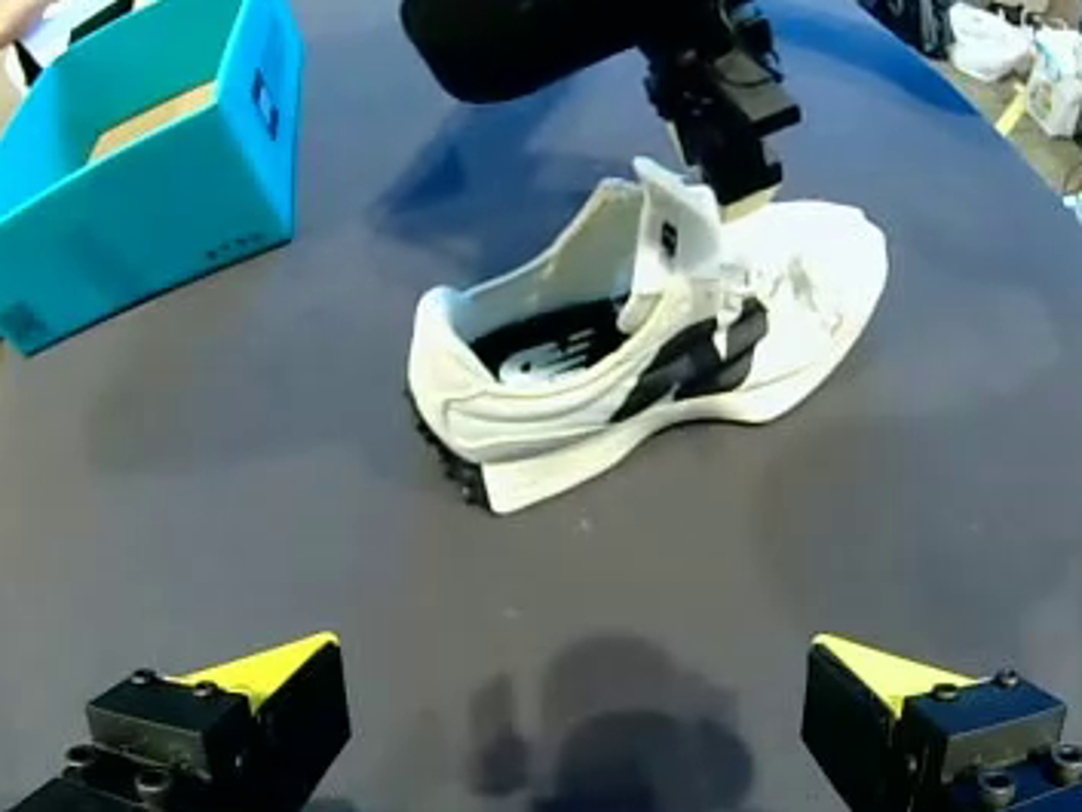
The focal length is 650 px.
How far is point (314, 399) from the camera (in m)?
0.39
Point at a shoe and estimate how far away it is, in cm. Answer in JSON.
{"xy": [663, 317], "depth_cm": 28.4}
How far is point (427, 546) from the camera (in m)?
0.34
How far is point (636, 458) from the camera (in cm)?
35.4
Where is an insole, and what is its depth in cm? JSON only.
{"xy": [562, 341], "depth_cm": 34.1}
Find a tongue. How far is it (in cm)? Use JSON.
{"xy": [678, 240], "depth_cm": 27.5}
